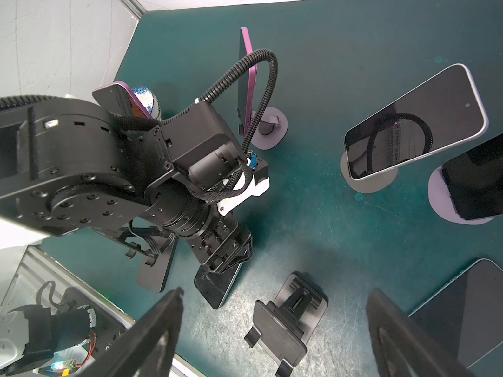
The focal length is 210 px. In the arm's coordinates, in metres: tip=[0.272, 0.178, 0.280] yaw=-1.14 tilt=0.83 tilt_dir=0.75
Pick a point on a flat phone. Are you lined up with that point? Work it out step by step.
Flat phone: at (477, 313)
Where the gripper would land if lowered vertically: (327, 270)
Gap right in the picture ≈ 0.180 m
Gap up in the picture ≈ -0.042 m
Picture right, in the arm's axes = (cos(yaw), sin(yaw)) = (cos(-1.14), sin(-1.14)) = (0.418, -0.909)
Picture up, in the arm's axes = (-sin(yaw), cos(yaw)) = (0.909, 0.418)
Move = gap right · picture right + gap up · picture up = 0.180 · (0.418, -0.909) + (-0.042) · (0.909, 0.418) = (0.037, -0.181) m
New position = tip + move = (0.272, 0.178) + (0.037, -0.181) = (0.309, -0.003) m
Length of the move = √(0.037² + (-0.181)²) = 0.185 m
Lined up (within 0.02 m)? 0.185 ≥ 0.02, so no
